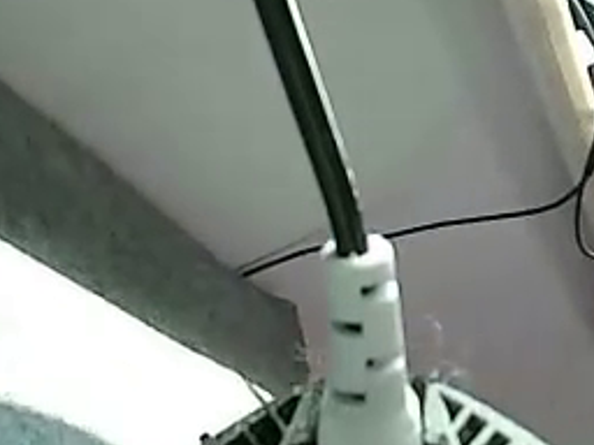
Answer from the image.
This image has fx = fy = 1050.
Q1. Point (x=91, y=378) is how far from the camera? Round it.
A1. It's about 44 centimetres away.

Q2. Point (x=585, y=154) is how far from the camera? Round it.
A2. It's about 60 centimetres away.

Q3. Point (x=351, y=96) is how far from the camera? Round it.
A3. It's about 55 centimetres away.

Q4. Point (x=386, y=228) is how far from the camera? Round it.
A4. It's about 66 centimetres away.

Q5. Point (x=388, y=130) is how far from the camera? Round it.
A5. It's about 58 centimetres away.

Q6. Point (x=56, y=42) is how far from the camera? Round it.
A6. It's about 48 centimetres away.

